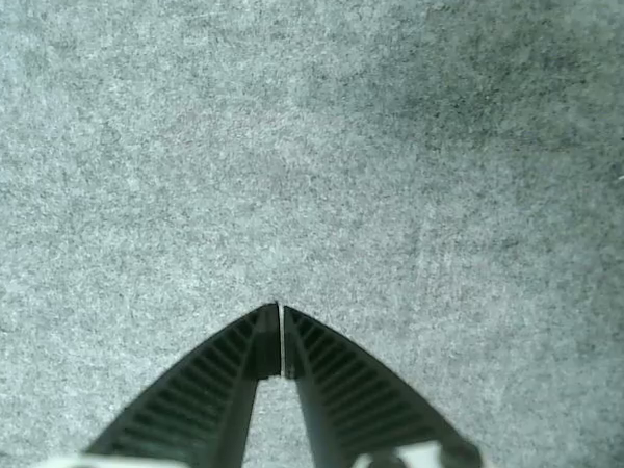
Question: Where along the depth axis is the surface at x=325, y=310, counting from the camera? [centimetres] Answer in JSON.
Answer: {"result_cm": 23.4}

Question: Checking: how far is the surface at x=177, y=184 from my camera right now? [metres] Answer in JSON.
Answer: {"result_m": 0.226}

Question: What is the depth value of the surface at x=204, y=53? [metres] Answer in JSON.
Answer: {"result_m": 0.211}

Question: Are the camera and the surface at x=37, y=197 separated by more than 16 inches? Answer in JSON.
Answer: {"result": false}

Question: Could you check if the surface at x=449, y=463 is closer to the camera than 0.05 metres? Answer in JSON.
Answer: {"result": false}

